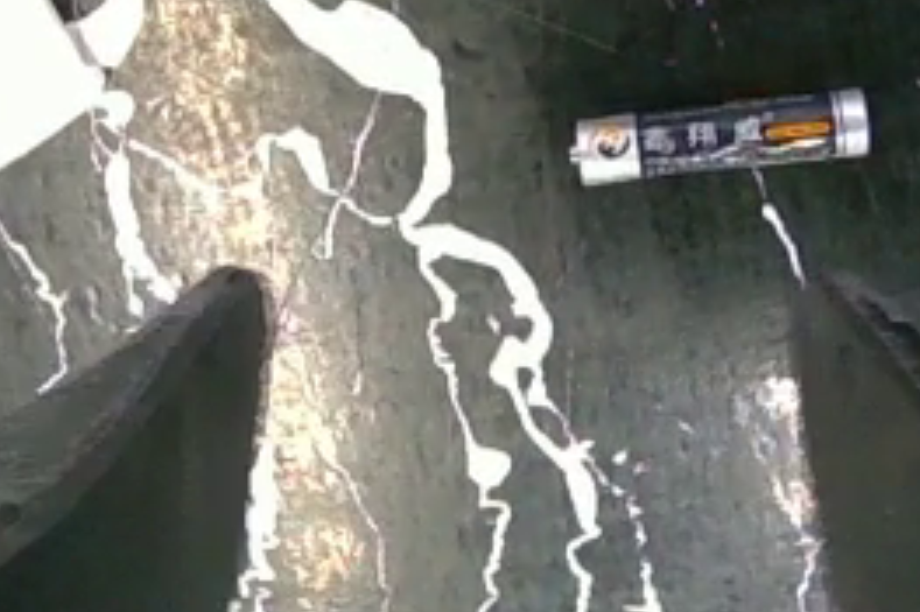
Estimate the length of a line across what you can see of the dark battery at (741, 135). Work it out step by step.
Physical size ≈ 4.4 cm
Opposite edges: (571, 154), (870, 122)
Apparent size = √((870 − 571)² + (154 − 122)²) = 301 px
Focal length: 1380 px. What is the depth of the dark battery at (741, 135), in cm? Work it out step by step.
Distance = focal length × physical size ÷ apparent size = 1380 × 4.4 ÷ 301 = 20.2 cm
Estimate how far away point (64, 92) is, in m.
0.215
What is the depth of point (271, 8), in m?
0.211
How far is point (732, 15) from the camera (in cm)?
20.4
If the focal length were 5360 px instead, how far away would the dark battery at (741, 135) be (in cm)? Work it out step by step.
Distance = focal length × physical size ÷ apparent size = 5360 × 4.4 ÷ 301 = 78.4 cm
